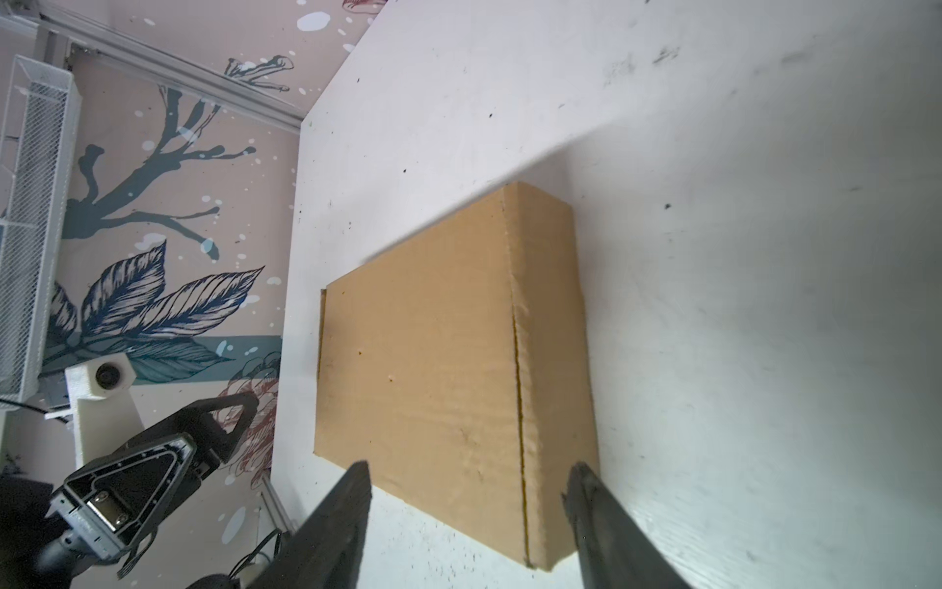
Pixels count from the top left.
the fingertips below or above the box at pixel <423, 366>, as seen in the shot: Below.
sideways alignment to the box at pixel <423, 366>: 3 cm to the left.
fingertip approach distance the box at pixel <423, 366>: 10 cm.
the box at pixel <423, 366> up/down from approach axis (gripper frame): 4 cm down.
